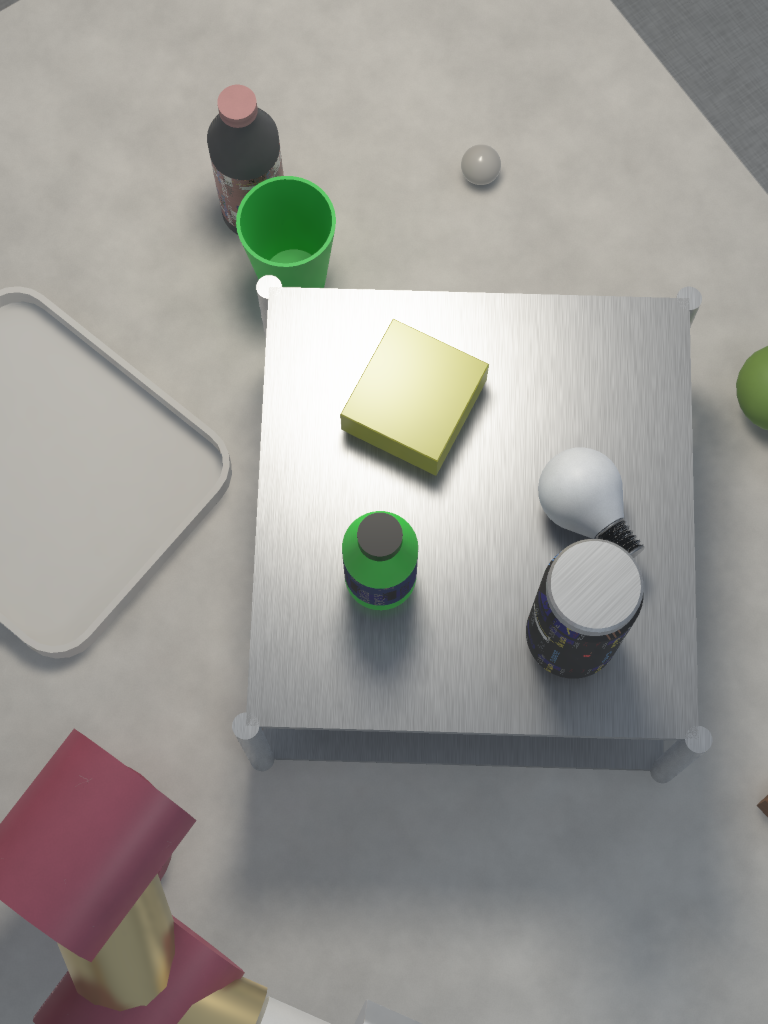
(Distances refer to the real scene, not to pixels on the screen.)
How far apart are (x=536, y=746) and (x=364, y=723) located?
0.207 metres

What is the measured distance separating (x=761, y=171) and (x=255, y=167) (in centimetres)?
132.1

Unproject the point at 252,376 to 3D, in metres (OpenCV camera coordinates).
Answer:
(-0.111, -0.114, 1.446)

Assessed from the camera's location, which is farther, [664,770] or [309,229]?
[309,229]

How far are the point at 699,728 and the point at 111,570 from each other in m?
0.497

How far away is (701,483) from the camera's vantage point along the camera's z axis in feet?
4.656

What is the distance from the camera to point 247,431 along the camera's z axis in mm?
1433

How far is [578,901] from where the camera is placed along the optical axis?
1.325 m

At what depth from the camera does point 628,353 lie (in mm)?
1274

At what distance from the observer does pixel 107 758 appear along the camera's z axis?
3.063 ft

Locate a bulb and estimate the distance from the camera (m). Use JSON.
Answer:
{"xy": [587, 497], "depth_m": 1.184}

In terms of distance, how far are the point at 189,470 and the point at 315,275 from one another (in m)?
0.192

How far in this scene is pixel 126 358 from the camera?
4.761 feet

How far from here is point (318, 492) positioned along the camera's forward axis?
1244 mm

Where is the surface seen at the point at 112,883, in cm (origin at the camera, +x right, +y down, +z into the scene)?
(-14.7, 20.2, 92.9)

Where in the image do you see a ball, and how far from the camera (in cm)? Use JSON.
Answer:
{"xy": [480, 164], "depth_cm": 146.5}

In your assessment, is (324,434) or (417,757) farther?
(417,757)

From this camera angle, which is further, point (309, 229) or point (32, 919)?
point (309, 229)

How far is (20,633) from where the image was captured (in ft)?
4.468
